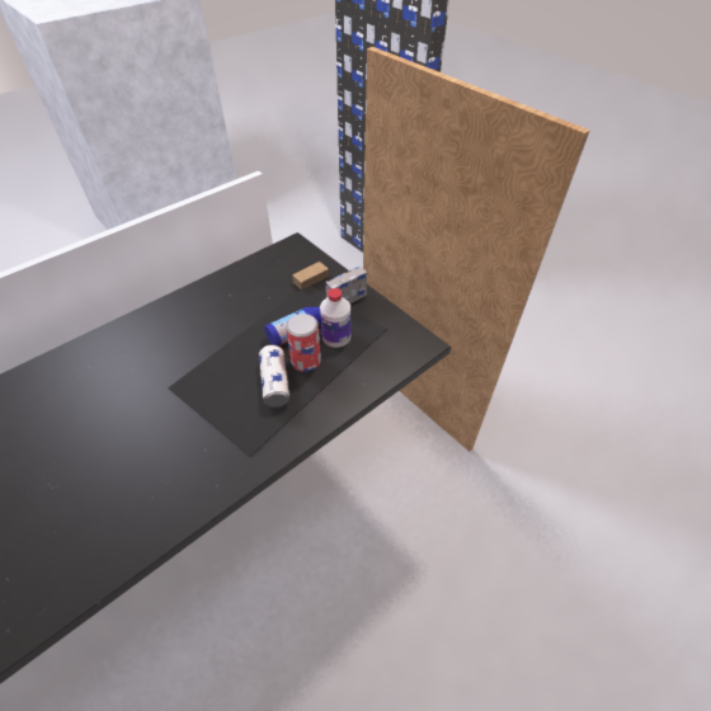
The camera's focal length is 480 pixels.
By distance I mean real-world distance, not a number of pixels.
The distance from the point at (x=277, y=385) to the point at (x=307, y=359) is 0.094m.
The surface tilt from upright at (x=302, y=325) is 90 degrees.
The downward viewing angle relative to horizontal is 49 degrees.
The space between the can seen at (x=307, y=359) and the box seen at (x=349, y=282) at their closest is 0.138m.
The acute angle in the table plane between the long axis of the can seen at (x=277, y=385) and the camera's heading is 11 degrees.
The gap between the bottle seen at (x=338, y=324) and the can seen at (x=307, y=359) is 0.035m.
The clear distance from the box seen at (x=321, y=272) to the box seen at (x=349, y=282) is 0.085m.
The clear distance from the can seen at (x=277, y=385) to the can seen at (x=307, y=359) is 0.014m.
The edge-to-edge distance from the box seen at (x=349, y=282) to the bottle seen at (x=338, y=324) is 0.050m.
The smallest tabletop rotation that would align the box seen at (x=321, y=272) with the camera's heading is 51 degrees.
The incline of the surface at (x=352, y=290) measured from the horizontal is 90 degrees.
